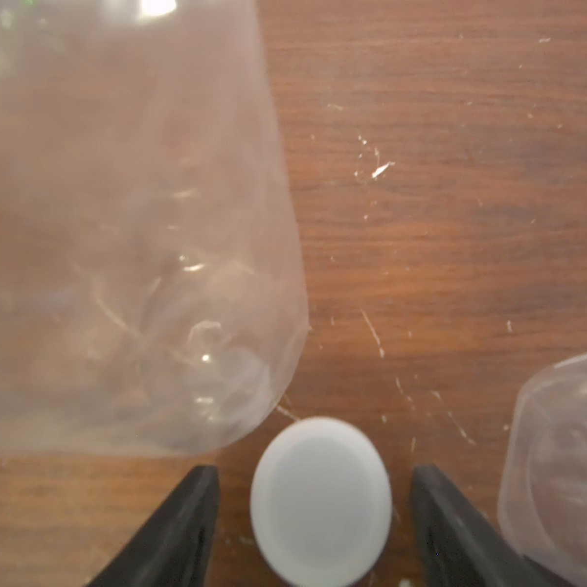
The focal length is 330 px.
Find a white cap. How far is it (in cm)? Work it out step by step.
Location: (321, 490)
Opposite edges: (250, 502), (391, 502)
Apparent size = 391 - 250 = 141 px
Actual size: about 4.1 cm
Distance from the camera = focal length * actual size / apparent size = 330 * 4.1 / 141 = 9.6 cm
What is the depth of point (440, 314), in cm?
12.0
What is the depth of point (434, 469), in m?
0.10
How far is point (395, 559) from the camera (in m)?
0.10
